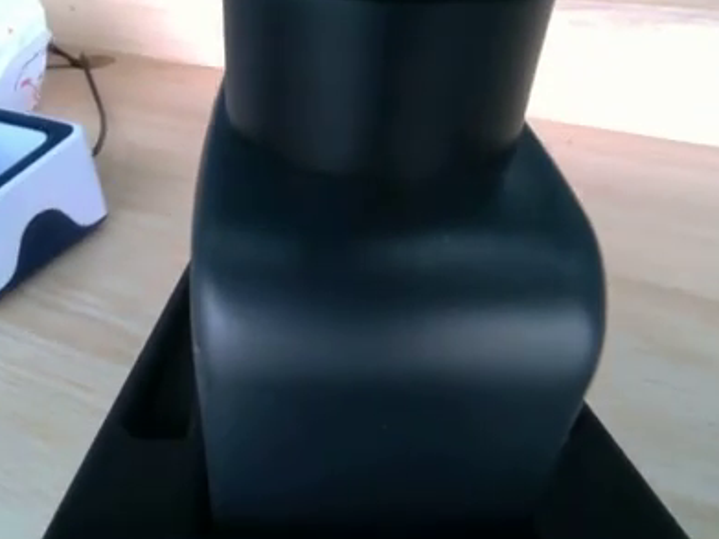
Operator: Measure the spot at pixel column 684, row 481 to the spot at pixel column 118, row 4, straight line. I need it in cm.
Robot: 66.8cm.
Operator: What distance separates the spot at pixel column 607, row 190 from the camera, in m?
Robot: 0.450m.
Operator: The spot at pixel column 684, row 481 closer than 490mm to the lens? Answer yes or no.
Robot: Yes.
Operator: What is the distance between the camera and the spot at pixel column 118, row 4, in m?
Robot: 0.642m.
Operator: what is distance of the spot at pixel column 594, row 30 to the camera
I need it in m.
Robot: 0.487m.
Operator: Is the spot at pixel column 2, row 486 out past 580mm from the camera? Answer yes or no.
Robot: No.
